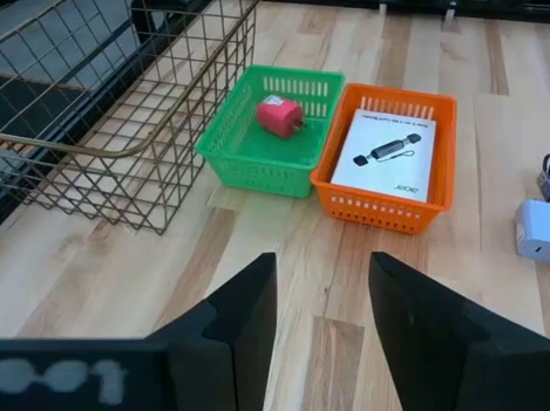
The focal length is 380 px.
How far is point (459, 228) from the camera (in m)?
0.355
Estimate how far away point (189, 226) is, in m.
0.364
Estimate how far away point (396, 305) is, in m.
0.086
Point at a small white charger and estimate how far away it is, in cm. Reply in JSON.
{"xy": [545, 221], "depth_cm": 32.2}
